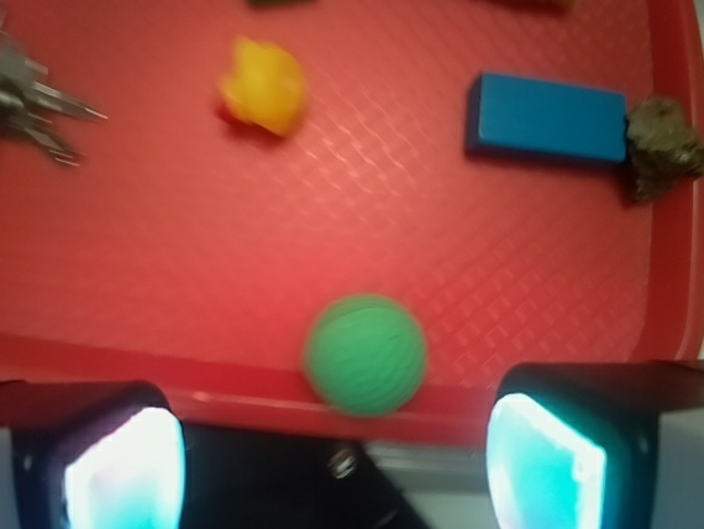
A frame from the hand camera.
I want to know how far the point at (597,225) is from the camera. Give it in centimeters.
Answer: 18.2
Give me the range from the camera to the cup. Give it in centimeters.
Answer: No cup in view.
